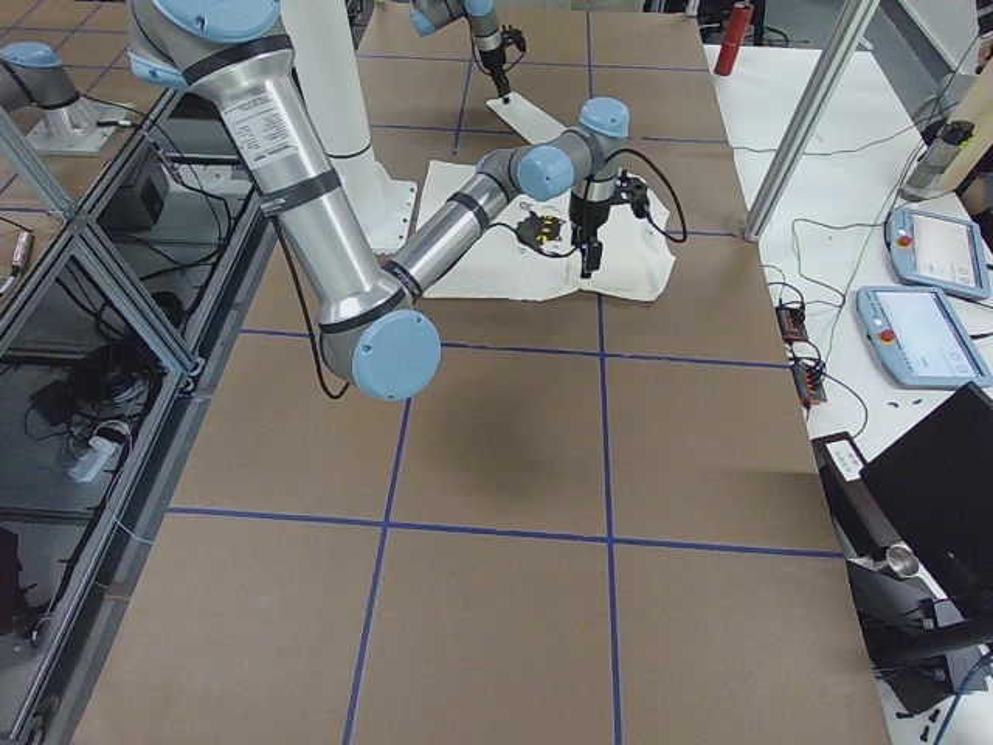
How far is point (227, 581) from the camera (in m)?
0.964
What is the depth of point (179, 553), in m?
0.993
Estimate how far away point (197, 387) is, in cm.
216.2
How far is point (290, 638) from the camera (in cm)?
91.4
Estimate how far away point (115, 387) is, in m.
1.971
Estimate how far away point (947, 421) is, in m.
0.826
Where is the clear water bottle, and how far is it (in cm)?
(937, 155), 162.7 cm
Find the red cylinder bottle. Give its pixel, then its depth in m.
(737, 27), 1.958 m
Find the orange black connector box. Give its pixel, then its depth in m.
(793, 325), 1.380 m
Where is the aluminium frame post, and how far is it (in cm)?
(852, 25), 102.1 cm
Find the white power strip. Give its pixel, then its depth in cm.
(89, 467), 184.7 cm
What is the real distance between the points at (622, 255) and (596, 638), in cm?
87.0
